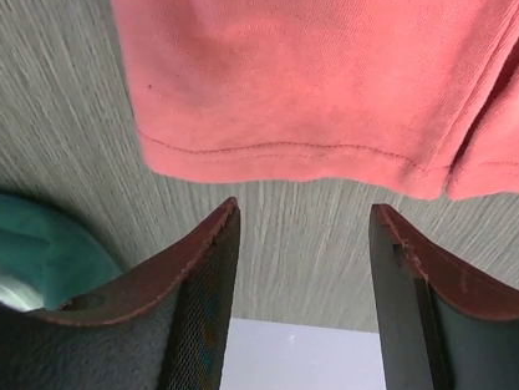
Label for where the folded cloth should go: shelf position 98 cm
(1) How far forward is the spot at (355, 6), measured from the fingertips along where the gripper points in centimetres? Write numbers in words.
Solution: Four centimetres
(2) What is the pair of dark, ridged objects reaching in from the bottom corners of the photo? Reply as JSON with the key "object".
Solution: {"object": "gripper fingers"}
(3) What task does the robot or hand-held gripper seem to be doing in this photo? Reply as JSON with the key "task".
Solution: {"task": "handling or folding cloth"}
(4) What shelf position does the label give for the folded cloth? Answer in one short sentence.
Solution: The label gives a shelf position of 98 cm.
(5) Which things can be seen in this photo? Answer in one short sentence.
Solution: The photo shows pinkish-red fabric with a stitched hem, something dark green, a white item and two dark gripper fingers on a grey wood-grain surface.
